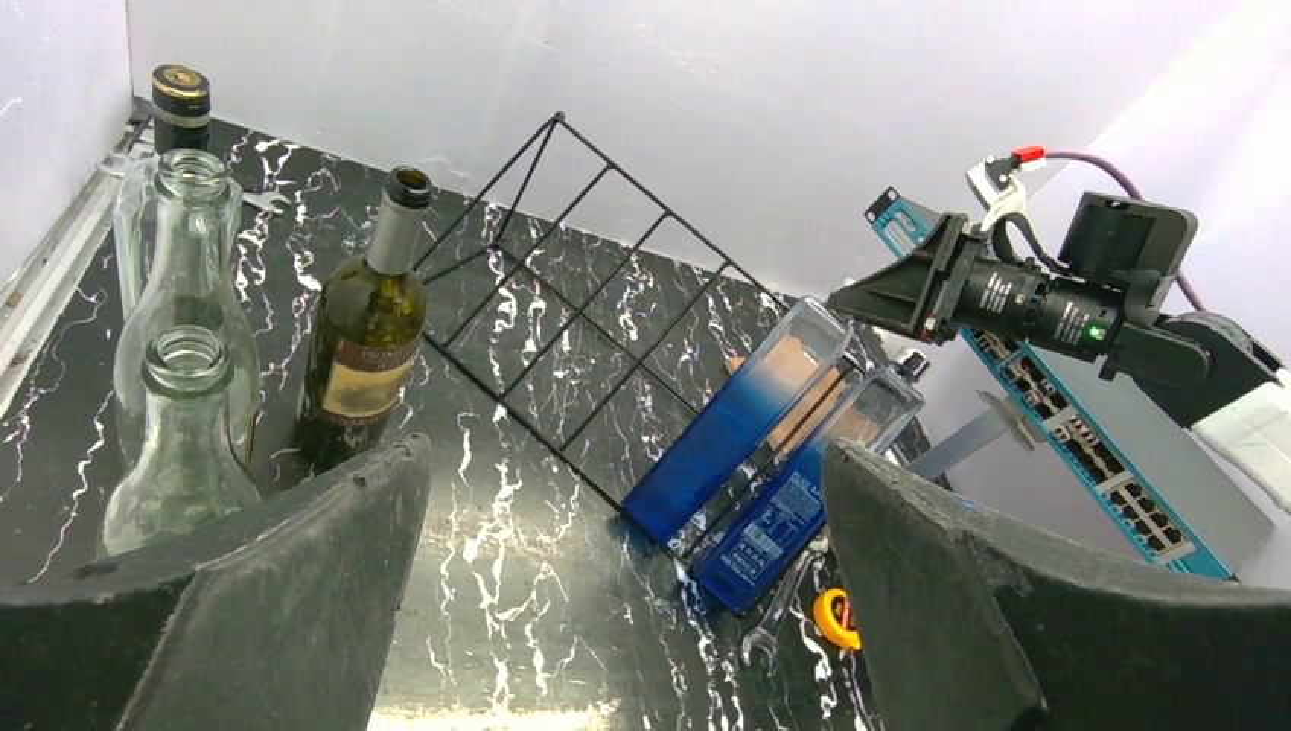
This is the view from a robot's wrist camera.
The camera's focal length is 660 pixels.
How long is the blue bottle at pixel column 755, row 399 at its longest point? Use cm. 28.0cm.
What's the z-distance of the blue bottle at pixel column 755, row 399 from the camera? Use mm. 605mm.
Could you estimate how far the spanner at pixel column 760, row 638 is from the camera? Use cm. 66.7cm.
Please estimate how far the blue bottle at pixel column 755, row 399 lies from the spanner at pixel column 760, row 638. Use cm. 25.4cm.
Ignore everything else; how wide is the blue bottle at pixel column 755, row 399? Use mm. 61mm.
